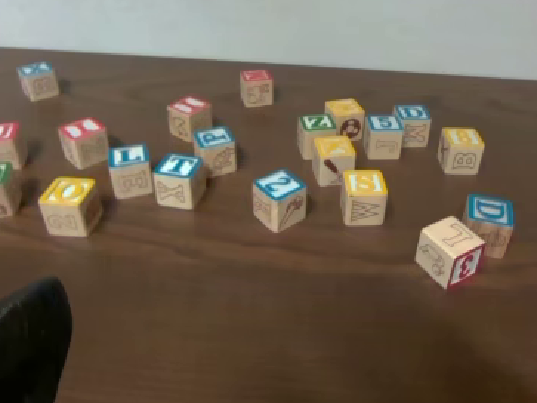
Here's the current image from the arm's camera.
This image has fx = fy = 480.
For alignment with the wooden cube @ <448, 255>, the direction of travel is right.
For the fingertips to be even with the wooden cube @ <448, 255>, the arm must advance 17.3cm.
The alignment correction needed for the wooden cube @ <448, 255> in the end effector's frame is 8.7cm to the right and 11.6cm down.
